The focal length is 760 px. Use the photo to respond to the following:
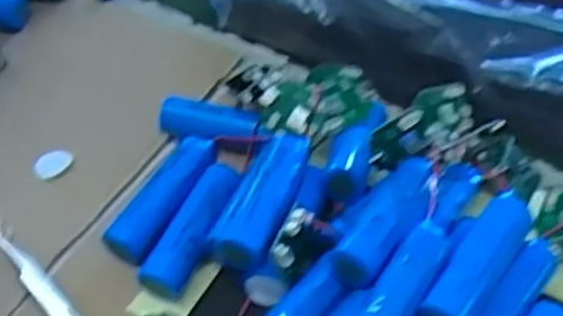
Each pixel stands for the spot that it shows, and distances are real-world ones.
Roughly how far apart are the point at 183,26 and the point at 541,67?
9.23 inches

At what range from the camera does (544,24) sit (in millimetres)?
451

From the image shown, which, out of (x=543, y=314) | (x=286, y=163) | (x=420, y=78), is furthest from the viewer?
(x=420, y=78)

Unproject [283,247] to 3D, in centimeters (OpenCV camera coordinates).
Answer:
(0.1, 3.9, 33.8)

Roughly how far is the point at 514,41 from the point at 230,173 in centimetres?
18.4

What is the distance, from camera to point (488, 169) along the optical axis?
1.263ft

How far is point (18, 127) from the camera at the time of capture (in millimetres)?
456

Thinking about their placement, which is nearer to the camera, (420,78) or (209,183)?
(209,183)

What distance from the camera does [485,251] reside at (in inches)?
12.82

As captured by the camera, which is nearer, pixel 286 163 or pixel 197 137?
pixel 286 163

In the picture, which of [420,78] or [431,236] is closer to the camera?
[431,236]

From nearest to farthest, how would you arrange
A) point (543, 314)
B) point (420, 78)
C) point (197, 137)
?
point (543, 314)
point (197, 137)
point (420, 78)

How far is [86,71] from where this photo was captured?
1.600 feet

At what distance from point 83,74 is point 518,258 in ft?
0.95

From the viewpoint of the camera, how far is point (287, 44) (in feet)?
1.61

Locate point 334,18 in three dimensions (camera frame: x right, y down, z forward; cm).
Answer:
(3.2, -8.4, 45.6)

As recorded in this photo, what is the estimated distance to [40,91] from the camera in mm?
478

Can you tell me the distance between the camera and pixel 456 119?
0.43m

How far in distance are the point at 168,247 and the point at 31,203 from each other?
0.303 feet

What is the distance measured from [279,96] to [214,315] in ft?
0.40

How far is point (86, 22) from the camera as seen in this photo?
1.697 feet

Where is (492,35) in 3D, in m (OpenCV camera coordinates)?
(0.124, -0.072, 0.439)

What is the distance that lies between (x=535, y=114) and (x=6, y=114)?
308mm
